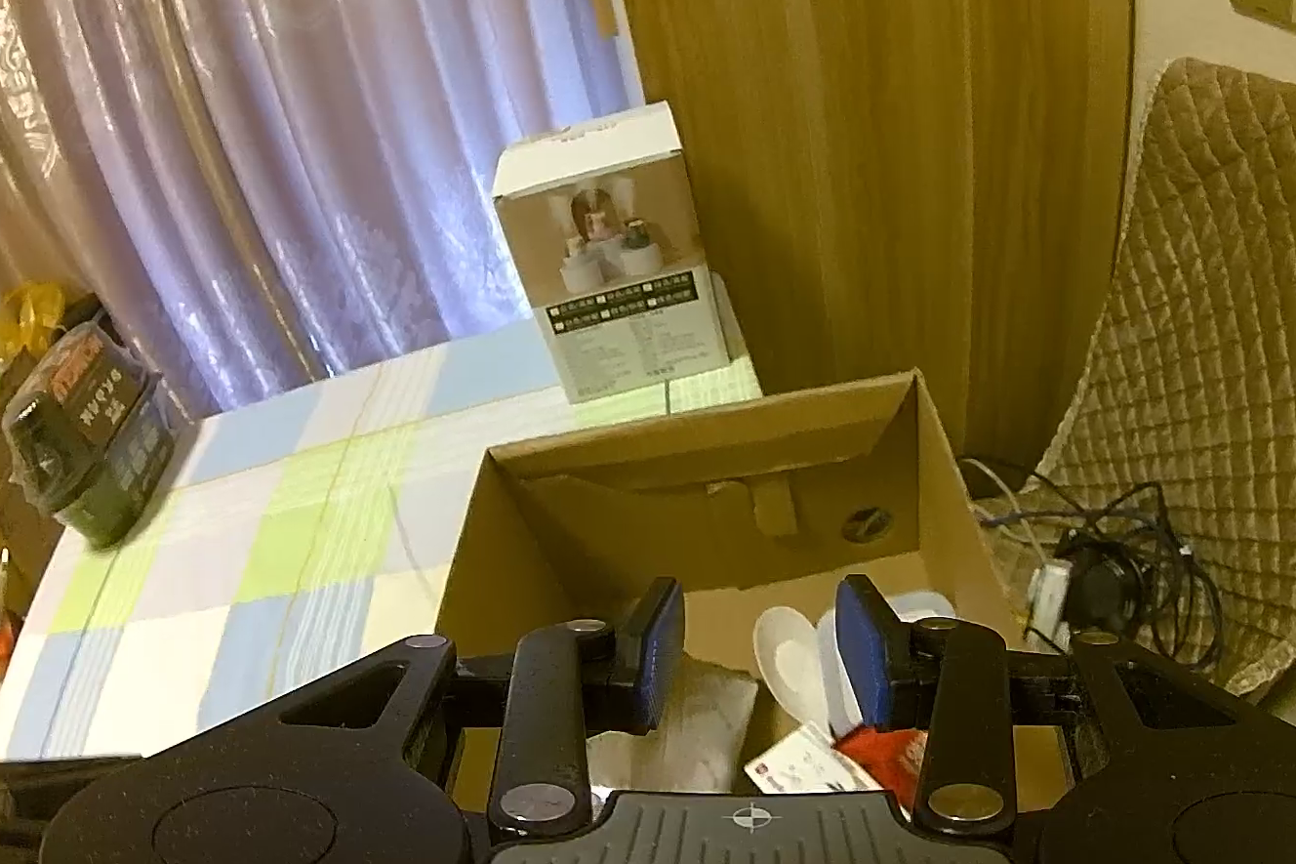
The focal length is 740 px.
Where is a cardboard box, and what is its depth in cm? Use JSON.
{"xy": [592, 206], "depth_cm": 47.1}
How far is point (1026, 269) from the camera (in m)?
0.778
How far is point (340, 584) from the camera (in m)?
0.463
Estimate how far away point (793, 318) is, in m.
0.749
